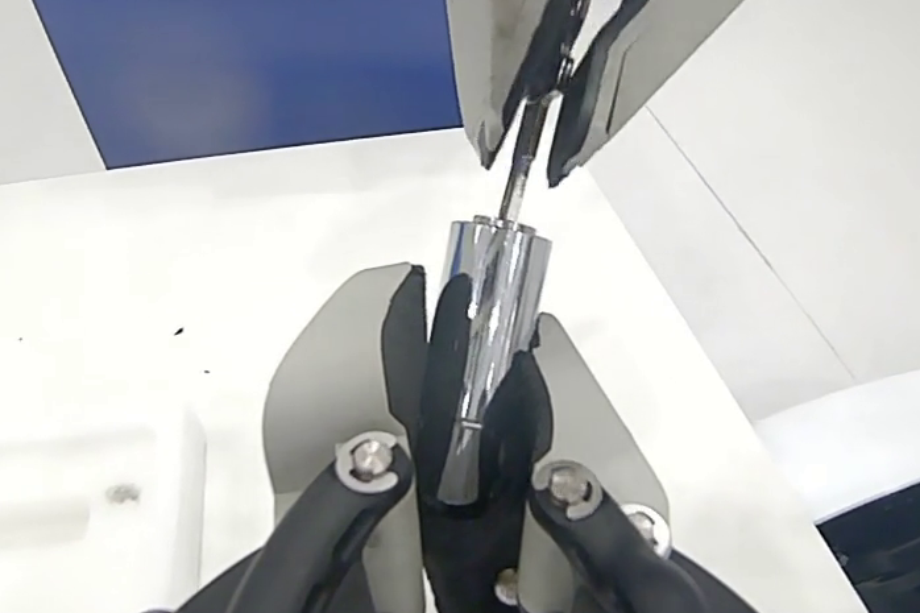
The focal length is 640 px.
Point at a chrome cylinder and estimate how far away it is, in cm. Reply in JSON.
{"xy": [502, 256], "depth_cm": 11.6}
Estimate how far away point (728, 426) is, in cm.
41.5
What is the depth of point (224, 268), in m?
0.475
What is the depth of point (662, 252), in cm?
140.8
